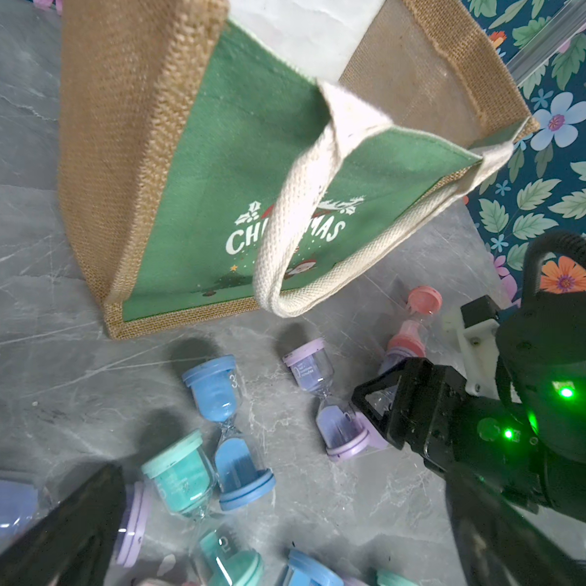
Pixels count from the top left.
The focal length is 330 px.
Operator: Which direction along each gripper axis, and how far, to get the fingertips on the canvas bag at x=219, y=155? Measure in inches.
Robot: 1.2 in to the left, 2.9 in up and 3.3 in forward to reach the canvas bag at x=219, y=155.
